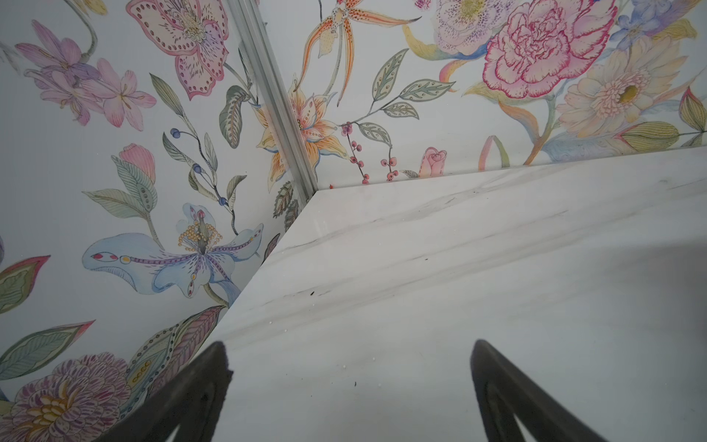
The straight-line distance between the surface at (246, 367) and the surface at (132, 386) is 0.140 m.
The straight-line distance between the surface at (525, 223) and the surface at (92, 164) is 0.477 m.
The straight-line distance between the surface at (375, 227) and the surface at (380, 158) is 0.192 m.
